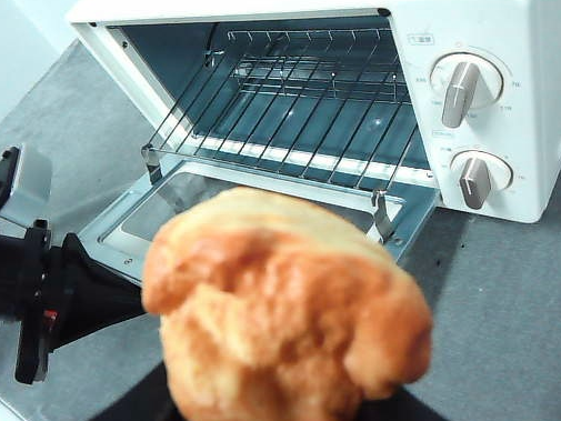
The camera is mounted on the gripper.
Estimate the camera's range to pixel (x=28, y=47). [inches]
~54.5 inches
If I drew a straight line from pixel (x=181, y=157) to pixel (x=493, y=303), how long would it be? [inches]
~12.9 inches
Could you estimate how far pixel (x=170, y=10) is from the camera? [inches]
~13.4 inches
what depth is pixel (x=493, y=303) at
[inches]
~13.5 inches
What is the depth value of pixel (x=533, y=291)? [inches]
~13.3 inches
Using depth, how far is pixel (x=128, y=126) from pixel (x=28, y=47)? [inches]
~36.6 inches
